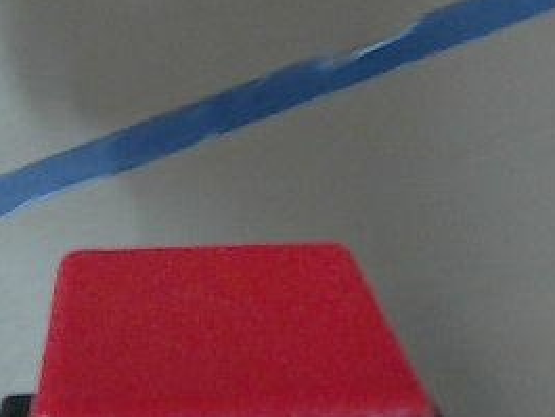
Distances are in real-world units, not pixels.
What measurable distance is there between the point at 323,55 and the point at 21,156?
0.248 feet

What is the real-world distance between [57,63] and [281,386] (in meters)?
0.116

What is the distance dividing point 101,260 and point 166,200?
0.243 ft

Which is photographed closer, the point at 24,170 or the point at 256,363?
the point at 256,363

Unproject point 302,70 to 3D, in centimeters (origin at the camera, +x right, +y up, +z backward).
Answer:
(0.6, 3.2, -22.9)

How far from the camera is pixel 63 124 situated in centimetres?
22.6

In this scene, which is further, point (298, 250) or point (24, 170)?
point (24, 170)

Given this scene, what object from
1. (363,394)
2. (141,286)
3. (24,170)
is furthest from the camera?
(24,170)

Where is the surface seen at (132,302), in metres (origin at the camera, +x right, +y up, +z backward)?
(-0.022, -0.015, -0.151)

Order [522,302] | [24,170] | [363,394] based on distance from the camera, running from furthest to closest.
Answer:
[522,302] > [24,170] > [363,394]

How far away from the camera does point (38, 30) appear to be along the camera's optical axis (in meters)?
0.216

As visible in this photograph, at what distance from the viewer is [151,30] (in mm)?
220

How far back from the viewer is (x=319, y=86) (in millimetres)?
231

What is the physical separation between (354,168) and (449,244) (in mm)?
32

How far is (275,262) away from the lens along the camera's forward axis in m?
0.167

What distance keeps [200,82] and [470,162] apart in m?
0.069

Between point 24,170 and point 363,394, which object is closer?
point 363,394

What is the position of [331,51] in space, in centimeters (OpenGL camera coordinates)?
(1.3, 3.7, -22.8)

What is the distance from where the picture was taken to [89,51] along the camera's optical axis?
22.0 cm

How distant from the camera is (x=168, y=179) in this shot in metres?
0.235

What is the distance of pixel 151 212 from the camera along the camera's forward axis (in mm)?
238

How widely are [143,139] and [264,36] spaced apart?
38mm

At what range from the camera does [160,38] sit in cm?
22.1
